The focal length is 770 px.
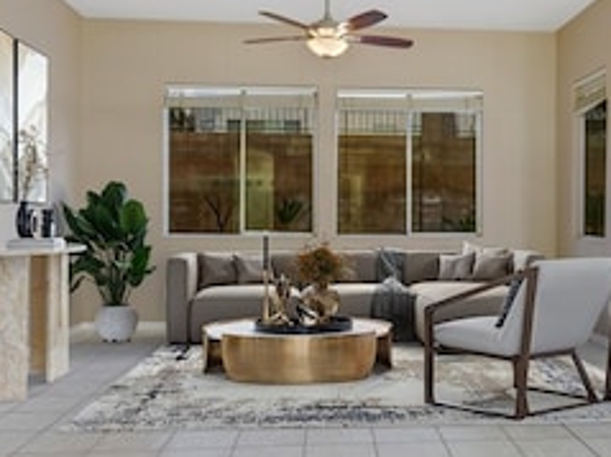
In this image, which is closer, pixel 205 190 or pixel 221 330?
pixel 221 330

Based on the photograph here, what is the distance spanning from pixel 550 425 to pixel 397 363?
1.74 m

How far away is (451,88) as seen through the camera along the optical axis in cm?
757

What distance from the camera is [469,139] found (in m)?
7.70

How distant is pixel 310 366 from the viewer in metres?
4.82

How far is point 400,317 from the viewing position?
253 inches

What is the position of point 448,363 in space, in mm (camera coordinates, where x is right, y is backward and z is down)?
(1039, -5452, 964)

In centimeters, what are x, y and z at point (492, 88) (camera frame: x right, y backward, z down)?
(190, -758, -142)

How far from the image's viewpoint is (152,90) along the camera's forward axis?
7.57 m

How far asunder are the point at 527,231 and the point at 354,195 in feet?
5.90

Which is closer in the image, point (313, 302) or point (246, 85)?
point (313, 302)

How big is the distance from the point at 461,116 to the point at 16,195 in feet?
13.8

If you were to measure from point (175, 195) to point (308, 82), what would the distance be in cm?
171

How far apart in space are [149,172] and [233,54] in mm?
1394

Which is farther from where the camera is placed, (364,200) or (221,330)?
(364,200)

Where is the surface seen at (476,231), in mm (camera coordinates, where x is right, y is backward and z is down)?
(1753, -7665, 22)

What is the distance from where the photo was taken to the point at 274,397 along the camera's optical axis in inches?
181

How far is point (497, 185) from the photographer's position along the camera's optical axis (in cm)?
762

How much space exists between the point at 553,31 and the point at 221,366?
4.77 m

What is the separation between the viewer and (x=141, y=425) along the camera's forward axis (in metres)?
4.07

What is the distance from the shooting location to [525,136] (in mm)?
7611
